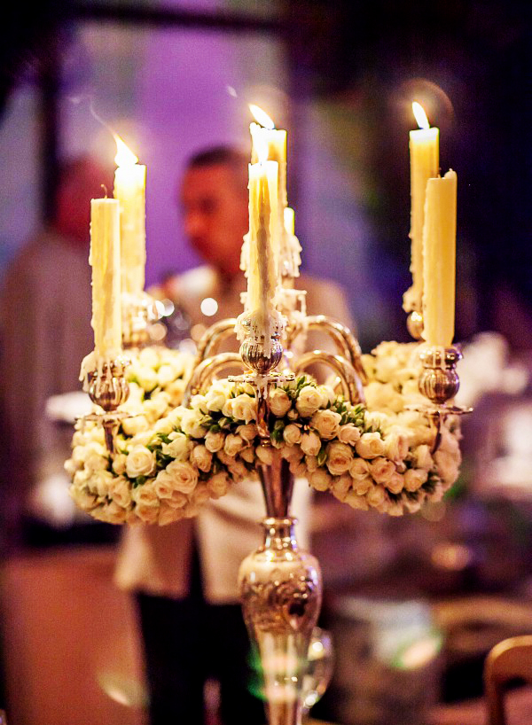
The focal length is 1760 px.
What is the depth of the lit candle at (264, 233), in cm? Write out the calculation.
Endpoints: (266, 141), (263, 326)
Actual span ≈ 13.6 cm
Span in pixels = √((266 − 263)² + (326 − 141)²) = 185 px
Distance = focal length × actual span / span in pixels = 1760 × 13.6 / 185 = 129.4 cm
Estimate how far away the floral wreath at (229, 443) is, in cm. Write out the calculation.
Endpoints: (75, 503), (454, 418)
Actual span ≈ 30.1 cm
Span in pixels = √((454 − 75)² + (503 − 418)²) = 388 px
Distance = focal length × actual span / span in pixels = 1760 × 30.1 / 388 = 136.5 cm
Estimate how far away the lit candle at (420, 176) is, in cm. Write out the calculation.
Endpoints: (422, 107), (416, 311)
Actual span ≈ 16.9 cm
Span in pixels = √((422 − 416)² + (311 − 107)²) = 204 px
Distance = focal length × actual span / span in pixels = 1760 × 16.9 / 204 = 145.8 cm
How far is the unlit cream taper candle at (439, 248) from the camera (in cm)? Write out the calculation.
Endpoints: (440, 177), (437, 347)
Actual span ≈ 13.3 cm
Span in pixels = √((440 − 437)² + (347 − 177)²) = 170 px
Distance = focal length × actual span / span in pixels = 1760 × 13.3 / 170 = 137.7 cm
